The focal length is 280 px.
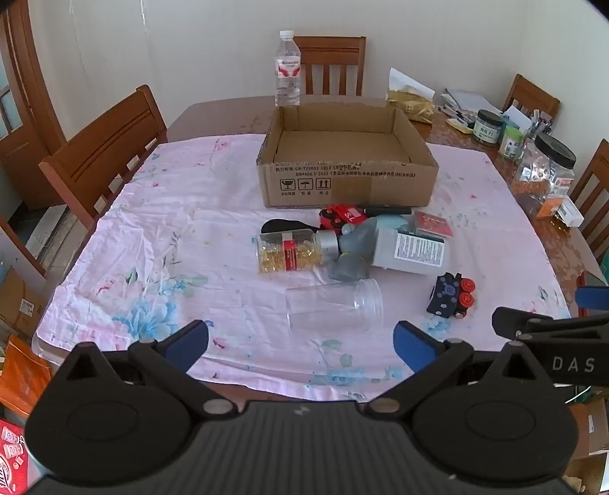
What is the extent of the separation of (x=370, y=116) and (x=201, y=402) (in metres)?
0.591

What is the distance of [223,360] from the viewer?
26.6cm

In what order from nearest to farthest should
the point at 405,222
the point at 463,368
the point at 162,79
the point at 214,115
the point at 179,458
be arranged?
the point at 179,458, the point at 463,368, the point at 405,222, the point at 214,115, the point at 162,79

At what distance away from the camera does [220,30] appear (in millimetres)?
1025

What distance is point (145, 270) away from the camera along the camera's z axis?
1.117ft

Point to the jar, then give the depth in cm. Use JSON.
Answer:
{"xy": [335, 305], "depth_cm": 30.1}

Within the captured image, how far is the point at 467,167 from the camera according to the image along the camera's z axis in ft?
1.611

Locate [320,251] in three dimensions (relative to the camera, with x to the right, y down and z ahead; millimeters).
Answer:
(22, -5, 315)

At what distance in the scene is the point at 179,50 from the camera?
42.46 inches

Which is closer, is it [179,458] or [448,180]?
[179,458]

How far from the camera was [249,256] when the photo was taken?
0.356 meters

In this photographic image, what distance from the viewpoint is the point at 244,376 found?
0.254 m

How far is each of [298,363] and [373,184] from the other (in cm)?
25.3

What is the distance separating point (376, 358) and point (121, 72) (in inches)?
71.15

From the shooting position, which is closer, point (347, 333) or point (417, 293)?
point (347, 333)

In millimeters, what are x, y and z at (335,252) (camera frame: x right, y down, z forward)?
(39, -4, 316)

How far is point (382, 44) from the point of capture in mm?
1074

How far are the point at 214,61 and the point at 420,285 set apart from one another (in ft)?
4.752
